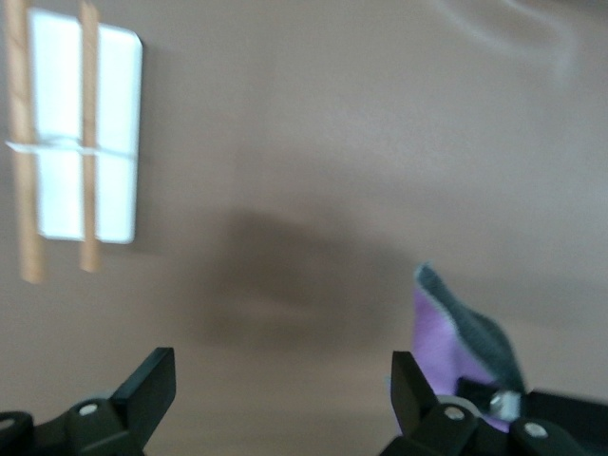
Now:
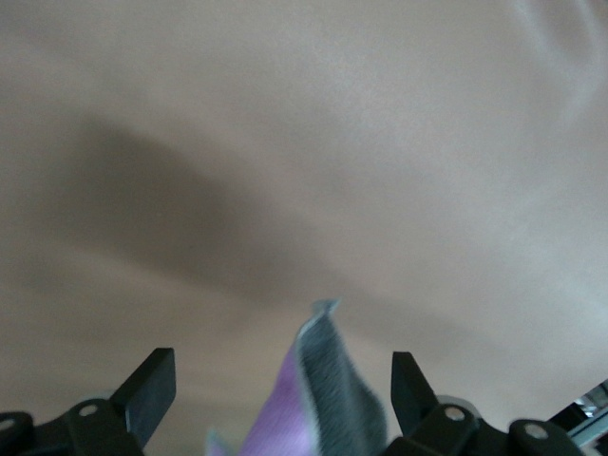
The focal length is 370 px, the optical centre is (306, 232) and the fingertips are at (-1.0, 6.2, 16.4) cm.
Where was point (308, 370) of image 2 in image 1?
[431, 291]
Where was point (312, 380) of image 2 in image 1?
[436, 295]
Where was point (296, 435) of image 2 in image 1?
[441, 327]
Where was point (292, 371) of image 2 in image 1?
[420, 295]
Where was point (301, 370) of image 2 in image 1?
[426, 292]
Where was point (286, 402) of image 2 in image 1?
[426, 312]
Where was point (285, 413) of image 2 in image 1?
[428, 318]
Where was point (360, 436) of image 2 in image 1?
[484, 332]
